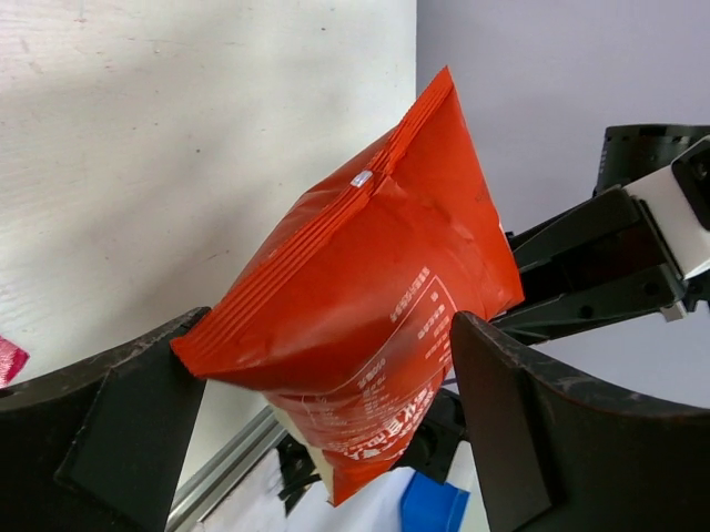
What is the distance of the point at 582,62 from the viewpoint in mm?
482

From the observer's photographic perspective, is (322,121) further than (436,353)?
Yes

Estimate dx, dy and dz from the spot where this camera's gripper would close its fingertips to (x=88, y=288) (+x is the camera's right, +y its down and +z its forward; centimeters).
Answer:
(-13.3, -0.7, 8.1)

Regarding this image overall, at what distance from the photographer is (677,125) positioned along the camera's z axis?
11.14 inches

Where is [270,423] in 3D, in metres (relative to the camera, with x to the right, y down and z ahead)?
(-0.072, 0.144, 0.407)

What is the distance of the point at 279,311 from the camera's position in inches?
4.61

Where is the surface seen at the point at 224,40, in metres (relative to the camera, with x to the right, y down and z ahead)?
(-0.078, -0.148, 0.277)

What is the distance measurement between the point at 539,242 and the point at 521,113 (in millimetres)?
351

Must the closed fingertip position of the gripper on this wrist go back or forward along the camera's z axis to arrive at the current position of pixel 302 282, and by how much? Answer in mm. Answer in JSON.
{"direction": "back", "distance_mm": 28}

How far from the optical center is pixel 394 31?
1.521 feet

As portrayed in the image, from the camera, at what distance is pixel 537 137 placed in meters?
0.538

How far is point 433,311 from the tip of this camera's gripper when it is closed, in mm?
36

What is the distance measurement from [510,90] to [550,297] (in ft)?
1.195

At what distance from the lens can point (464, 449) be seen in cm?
40.5

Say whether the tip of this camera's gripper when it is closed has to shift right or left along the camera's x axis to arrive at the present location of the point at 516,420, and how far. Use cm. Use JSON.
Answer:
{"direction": "right", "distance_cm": 4.1}

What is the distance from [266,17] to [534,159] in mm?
386

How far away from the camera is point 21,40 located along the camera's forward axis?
7.31 inches

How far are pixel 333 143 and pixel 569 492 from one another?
370 millimetres

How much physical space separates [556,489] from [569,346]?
63.3cm

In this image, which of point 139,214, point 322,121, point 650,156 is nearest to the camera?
point 139,214

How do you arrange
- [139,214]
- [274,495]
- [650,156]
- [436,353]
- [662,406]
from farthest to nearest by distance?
1. [274,495]
2. [650,156]
3. [139,214]
4. [436,353]
5. [662,406]

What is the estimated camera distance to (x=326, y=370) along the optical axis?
127 millimetres

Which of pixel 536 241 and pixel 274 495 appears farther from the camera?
pixel 274 495

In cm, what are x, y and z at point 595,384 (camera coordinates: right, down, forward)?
(4.8, 2.2, 8.4)

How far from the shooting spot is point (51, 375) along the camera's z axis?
8.9 centimetres

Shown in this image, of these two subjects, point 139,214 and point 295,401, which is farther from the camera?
point 139,214

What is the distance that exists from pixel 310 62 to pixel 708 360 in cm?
59.4
